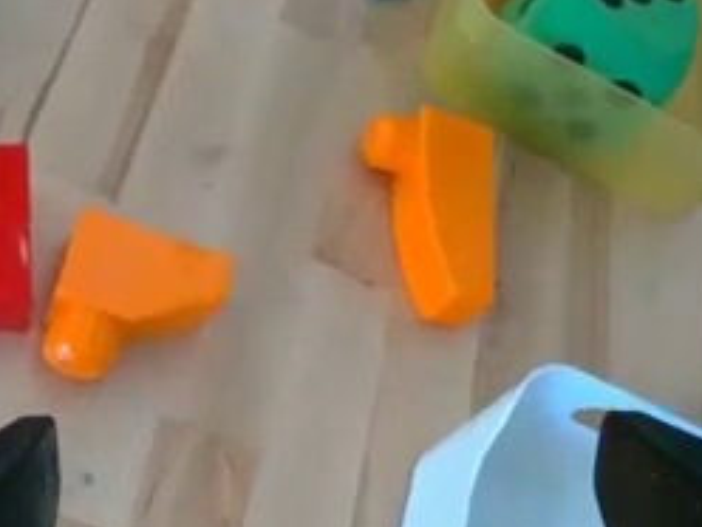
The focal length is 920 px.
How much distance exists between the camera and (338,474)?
37.4cm

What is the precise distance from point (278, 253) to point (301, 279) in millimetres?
15

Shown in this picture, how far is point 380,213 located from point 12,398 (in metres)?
0.19

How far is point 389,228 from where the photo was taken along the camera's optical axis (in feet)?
1.44

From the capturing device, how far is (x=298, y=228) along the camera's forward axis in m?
0.41

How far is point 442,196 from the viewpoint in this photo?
420 millimetres

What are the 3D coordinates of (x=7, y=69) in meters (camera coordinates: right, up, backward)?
(-0.147, 0.083, -0.379)

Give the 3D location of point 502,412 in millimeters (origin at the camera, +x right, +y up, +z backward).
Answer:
(53, -53, -333)

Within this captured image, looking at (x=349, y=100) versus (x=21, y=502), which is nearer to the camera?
(x=21, y=502)

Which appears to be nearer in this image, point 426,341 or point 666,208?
point 426,341

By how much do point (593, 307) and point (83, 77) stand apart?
0.894 feet

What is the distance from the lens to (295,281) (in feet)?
1.32

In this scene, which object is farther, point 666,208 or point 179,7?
point 666,208

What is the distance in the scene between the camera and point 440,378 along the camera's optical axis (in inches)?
16.43

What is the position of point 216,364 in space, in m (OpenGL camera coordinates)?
(-0.055, -0.041, -0.369)

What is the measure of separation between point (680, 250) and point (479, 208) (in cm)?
15.7

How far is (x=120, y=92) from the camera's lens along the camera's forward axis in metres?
0.40

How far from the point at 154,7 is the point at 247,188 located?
0.10 meters

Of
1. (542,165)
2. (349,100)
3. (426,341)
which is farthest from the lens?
(542,165)

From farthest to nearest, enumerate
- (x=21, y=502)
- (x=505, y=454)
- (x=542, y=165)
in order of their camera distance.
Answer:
(x=542, y=165), (x=505, y=454), (x=21, y=502)

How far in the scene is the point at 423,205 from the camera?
0.42m

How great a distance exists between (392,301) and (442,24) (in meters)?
0.14

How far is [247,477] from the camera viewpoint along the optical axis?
1.166 ft
